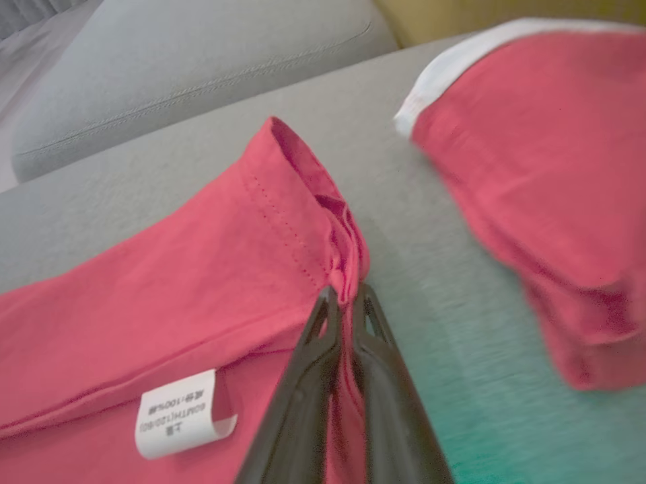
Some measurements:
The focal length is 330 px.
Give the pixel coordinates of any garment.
(180, 290)
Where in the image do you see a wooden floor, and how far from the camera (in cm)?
not in the image
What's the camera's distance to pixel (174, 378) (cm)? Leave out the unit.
12.6
